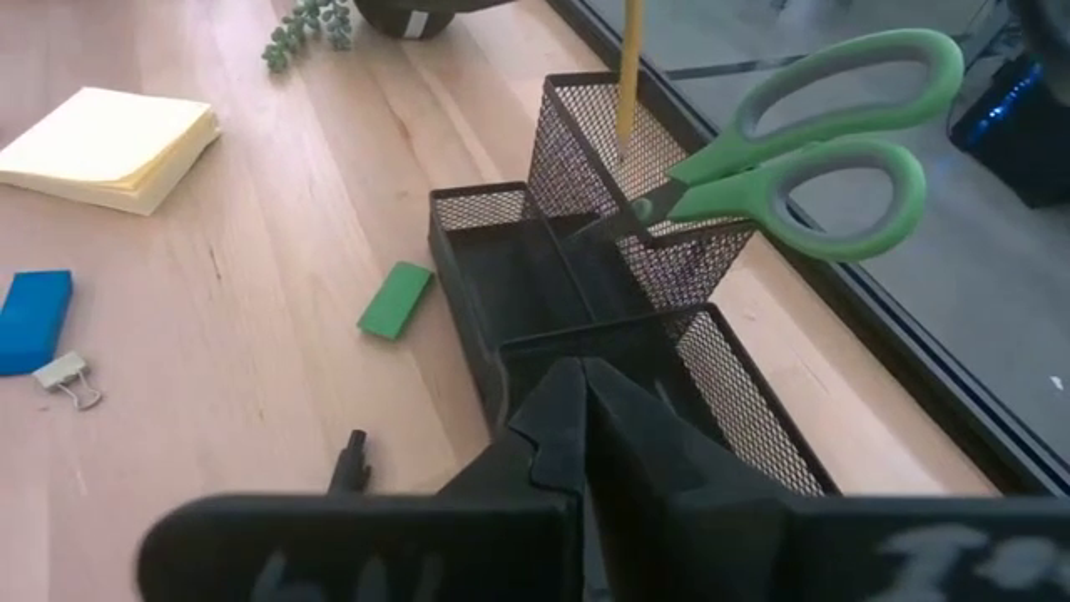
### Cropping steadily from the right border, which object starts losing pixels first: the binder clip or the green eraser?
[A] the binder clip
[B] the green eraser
B

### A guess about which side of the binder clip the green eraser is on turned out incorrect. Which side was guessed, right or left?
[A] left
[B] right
A

